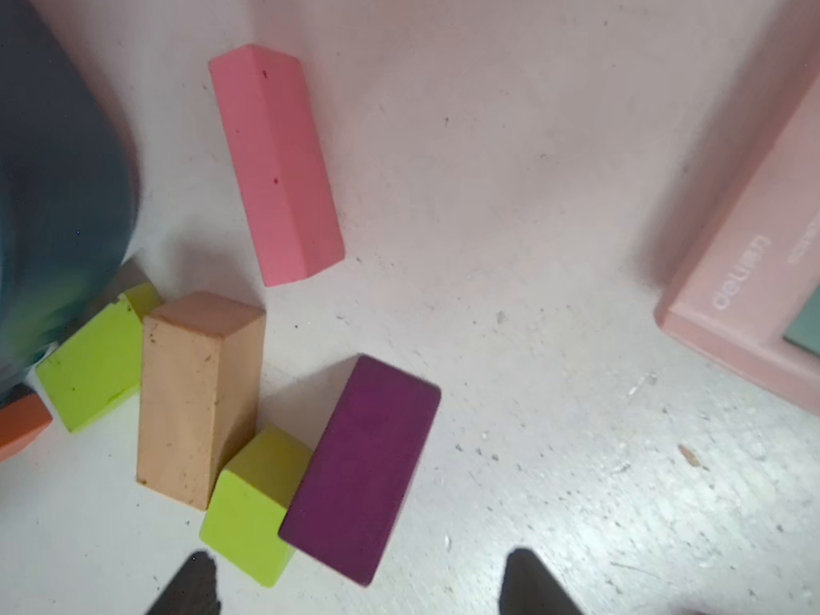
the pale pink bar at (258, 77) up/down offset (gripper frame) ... Up by 6.8 cm.
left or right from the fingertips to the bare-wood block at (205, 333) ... Left.
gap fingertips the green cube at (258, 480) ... 8.6 cm.
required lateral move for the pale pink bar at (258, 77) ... Left.
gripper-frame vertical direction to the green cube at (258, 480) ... Down.
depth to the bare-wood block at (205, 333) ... 16.6 cm.
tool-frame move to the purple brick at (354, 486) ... Left by 0.2 cm, down by 3.4 cm and forward by 5.2 cm.
